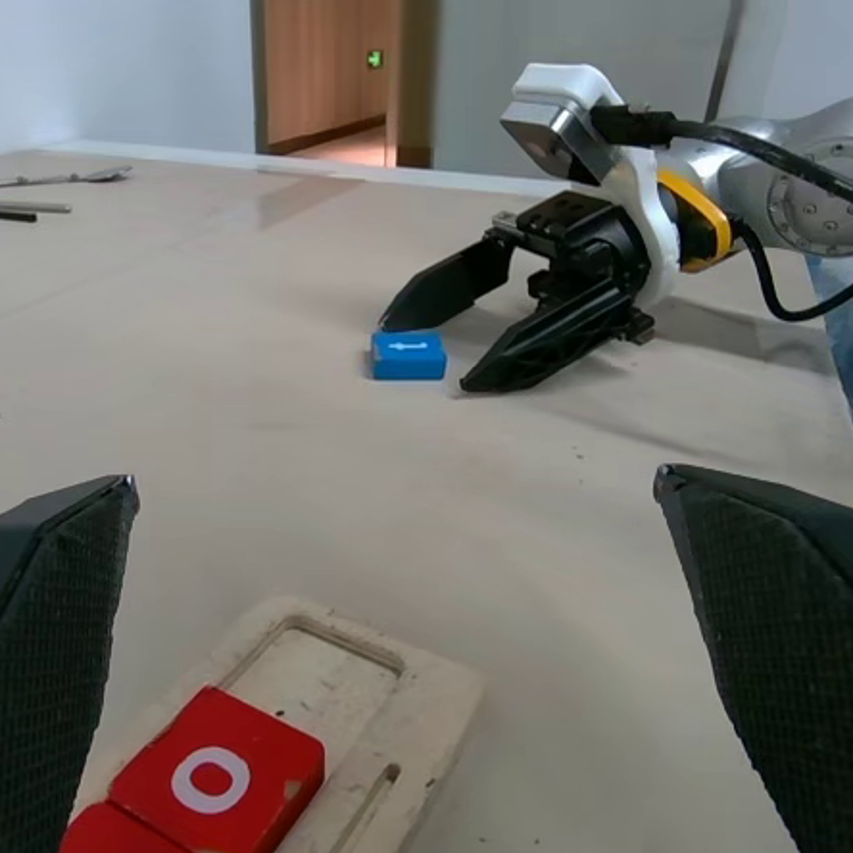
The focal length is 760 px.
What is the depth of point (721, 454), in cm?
27.2
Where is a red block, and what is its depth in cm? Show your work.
Location: (229, 775)
Edge pixels: (165, 732), (287, 829)
Apparent span = √((287 − 165)² + (829 − 732)²) = 156 px
Actual span ≈ 3.1 cm
Distance from the camera = focal length × actual span / apparent span = 760 × 3.1 / 156 = 15.1 cm
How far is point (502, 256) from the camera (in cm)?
37.8
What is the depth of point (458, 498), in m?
0.25
